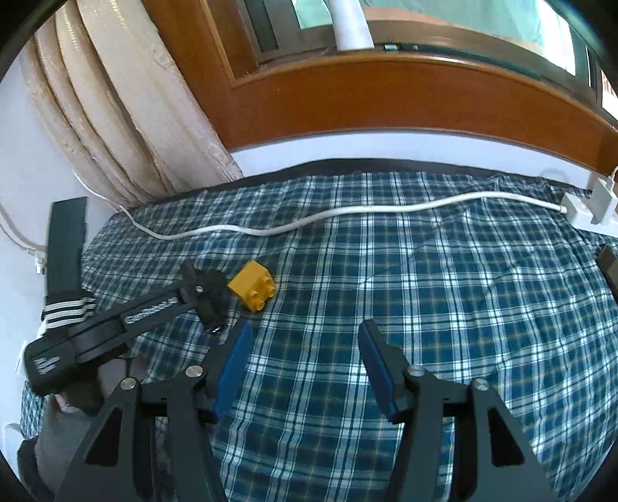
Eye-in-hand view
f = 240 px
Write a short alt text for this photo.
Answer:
Robot grippers over a checked cloth
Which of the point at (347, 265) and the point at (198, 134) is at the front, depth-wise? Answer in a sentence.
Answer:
The point at (347, 265) is closer.
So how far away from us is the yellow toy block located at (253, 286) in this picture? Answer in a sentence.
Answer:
It's roughly 0.186 m from the lens.
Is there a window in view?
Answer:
Yes, at the top.
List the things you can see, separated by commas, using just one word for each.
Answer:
gripper, block, cloth, cable, curtain, window, wall
